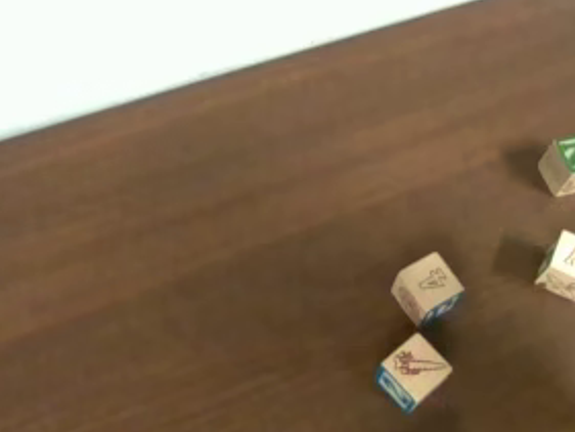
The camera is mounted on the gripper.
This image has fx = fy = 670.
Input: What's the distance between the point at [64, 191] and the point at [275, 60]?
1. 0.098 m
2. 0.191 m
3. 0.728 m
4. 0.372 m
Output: 2
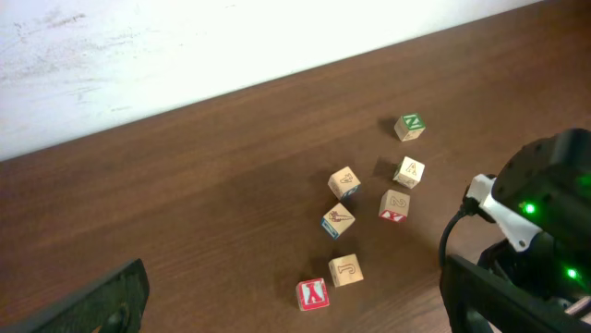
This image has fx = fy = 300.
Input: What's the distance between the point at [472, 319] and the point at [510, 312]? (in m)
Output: 0.019 m
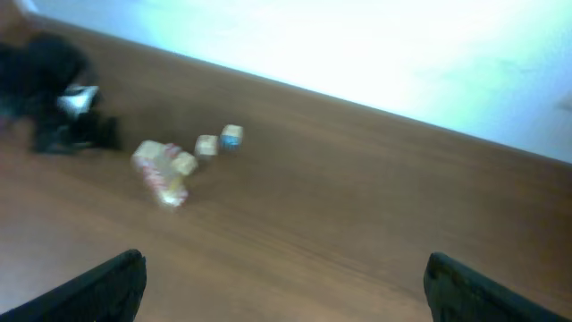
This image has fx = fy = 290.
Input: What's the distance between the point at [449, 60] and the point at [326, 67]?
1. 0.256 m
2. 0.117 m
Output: 1
